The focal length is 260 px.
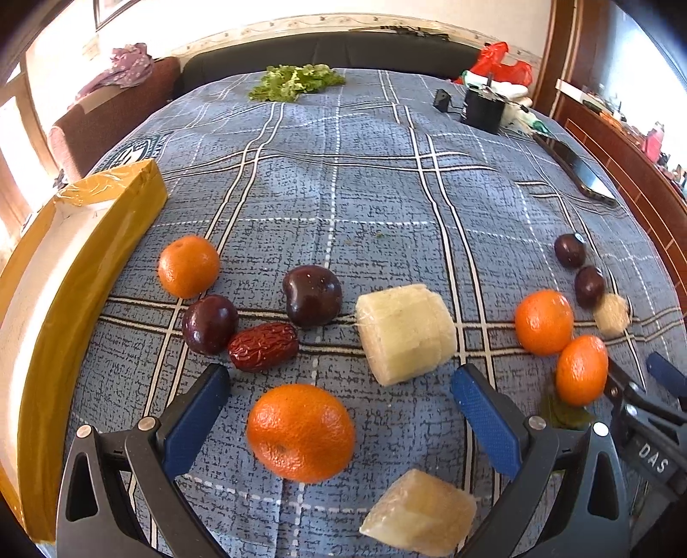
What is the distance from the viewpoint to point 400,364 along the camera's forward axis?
8.9 cm

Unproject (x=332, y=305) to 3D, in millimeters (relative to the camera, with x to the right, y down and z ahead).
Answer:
(-4, 7, 116)

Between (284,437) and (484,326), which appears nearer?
(284,437)

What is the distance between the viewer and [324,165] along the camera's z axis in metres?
0.194

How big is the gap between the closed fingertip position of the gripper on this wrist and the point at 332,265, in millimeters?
50

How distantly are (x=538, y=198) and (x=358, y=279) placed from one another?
19.6 centimetres

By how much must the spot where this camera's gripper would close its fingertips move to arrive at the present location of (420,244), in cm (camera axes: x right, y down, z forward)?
(4.7, -6.2, 2.3)

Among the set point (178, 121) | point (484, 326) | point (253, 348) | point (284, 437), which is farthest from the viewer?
point (178, 121)

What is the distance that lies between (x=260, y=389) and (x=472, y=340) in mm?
103

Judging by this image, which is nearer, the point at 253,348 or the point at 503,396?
the point at 503,396

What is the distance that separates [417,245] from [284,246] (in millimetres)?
79

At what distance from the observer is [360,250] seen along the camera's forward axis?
0.497ft

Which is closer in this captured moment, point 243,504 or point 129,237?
point 243,504

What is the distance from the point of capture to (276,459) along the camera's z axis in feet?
0.228

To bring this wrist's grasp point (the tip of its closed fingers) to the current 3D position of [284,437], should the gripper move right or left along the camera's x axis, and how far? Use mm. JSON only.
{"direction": "left", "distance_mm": 17}

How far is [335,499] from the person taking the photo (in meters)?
0.080

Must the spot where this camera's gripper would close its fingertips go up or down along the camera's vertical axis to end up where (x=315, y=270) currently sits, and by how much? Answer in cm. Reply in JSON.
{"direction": "up", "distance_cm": 4.3}

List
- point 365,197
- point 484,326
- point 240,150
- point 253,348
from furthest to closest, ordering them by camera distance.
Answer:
point 240,150
point 365,197
point 484,326
point 253,348

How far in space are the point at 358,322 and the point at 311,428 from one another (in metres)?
0.051

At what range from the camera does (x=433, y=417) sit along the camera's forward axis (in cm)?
9.9

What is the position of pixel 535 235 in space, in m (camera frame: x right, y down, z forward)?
(0.150, -0.042, 0.162)

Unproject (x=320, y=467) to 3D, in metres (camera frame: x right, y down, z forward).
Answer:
(-0.007, 0.056, 0.069)

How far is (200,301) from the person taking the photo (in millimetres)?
105

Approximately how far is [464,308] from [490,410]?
0.066 meters

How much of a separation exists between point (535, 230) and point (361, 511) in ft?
0.710

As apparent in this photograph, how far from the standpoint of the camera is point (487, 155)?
0.705ft

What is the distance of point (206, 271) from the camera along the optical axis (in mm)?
123
